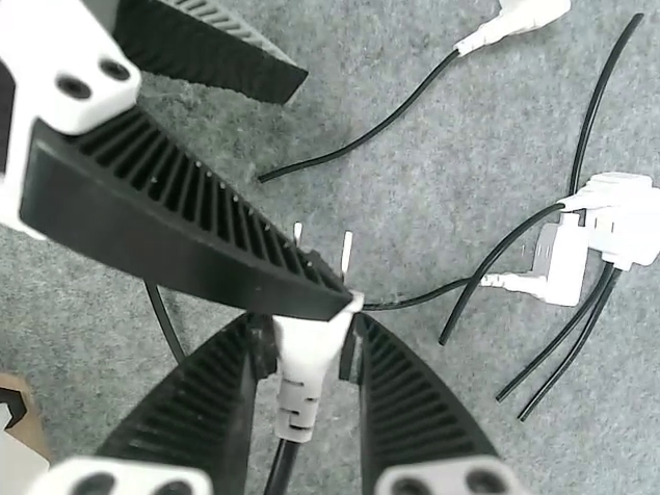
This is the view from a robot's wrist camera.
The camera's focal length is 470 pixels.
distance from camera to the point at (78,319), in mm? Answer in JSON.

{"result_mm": 252}

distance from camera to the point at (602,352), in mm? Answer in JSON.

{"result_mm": 345}

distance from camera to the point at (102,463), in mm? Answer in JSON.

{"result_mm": 75}

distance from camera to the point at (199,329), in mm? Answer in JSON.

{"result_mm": 268}

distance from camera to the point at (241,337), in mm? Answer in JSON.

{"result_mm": 113}

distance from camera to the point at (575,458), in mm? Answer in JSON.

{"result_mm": 366}

